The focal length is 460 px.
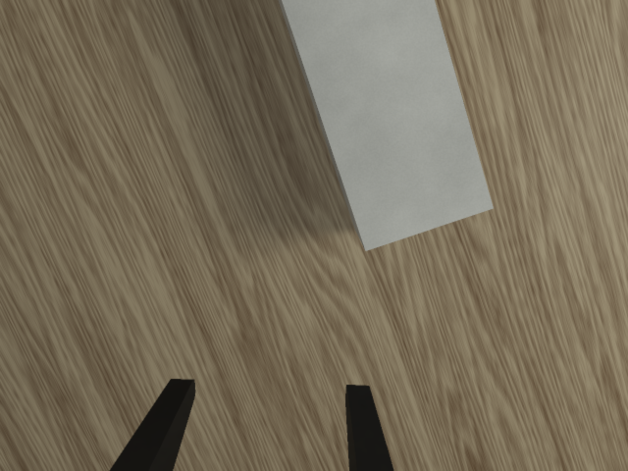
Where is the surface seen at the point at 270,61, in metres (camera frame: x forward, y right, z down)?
(0.261, -0.025, -0.100)

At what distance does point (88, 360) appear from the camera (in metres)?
0.294

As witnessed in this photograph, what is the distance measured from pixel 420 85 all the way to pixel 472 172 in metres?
0.046

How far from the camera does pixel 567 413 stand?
29.6 cm

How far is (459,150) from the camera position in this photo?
208 mm

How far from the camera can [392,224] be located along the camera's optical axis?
214 mm

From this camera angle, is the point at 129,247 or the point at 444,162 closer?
the point at 444,162

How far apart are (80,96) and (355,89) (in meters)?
0.167

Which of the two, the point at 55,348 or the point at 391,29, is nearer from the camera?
the point at 391,29

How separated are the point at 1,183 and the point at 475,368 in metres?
0.313

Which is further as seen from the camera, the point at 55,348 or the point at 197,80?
the point at 55,348

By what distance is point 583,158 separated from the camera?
10.57 inches

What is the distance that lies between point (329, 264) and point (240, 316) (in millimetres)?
65

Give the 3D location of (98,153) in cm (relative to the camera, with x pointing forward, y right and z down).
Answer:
(27.1, -12.8, -4.9)

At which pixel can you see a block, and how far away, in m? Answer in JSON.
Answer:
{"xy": [389, 114], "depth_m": 0.205}

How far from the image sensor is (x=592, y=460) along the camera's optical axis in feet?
0.989

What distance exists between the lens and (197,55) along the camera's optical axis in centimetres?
26.1

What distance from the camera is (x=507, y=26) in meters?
0.257
